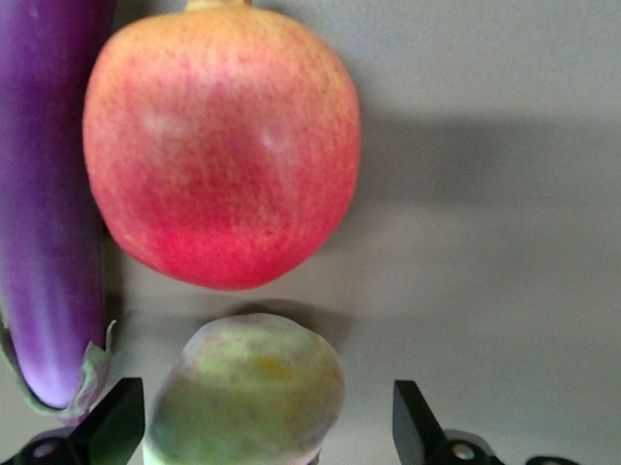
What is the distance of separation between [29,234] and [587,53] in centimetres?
19.6

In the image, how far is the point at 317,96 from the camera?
0.310ft

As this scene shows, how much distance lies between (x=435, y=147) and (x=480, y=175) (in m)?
0.02

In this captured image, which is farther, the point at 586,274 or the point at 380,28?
the point at 586,274

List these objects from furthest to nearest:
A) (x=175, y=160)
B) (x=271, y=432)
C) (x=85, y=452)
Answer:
(x=271, y=432) → (x=85, y=452) → (x=175, y=160)

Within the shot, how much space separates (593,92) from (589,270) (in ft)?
0.23

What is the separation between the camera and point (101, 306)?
0.17 m

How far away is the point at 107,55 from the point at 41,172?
0.192ft

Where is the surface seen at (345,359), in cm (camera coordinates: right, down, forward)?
(1.6, 5.9, 19.7)

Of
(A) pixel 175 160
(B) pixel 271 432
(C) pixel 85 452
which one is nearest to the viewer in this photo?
(A) pixel 175 160

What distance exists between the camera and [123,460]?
13.0 cm

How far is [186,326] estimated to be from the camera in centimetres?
19.5

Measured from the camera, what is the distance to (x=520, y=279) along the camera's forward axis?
17.5 cm

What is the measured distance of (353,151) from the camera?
11.1 cm

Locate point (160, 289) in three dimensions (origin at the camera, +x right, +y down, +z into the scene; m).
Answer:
(-0.067, 0.025, 0.188)

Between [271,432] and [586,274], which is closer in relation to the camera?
[271,432]

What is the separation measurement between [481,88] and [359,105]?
4.2cm

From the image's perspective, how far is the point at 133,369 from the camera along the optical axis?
0.21 metres

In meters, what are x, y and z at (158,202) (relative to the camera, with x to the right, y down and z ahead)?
(-0.033, -0.007, 0.092)

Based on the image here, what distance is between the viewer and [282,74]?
90 millimetres

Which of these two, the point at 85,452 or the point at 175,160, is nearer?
the point at 175,160

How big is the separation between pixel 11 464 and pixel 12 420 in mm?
167

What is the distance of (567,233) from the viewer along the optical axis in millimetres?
166
